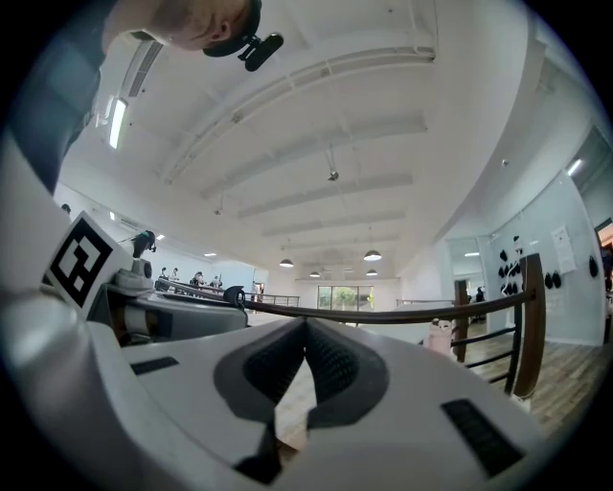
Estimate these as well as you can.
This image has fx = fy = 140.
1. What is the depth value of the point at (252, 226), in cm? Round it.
Somewhere near 617 centimetres.
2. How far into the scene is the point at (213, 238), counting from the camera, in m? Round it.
About 5.30 metres from the camera.
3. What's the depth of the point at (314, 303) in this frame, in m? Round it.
Approximately 7.62 metres.
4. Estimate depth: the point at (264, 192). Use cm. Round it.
Depth: 414 centimetres.
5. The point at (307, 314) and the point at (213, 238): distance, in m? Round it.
roughly 5.83 metres
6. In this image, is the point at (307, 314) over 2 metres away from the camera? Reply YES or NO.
NO
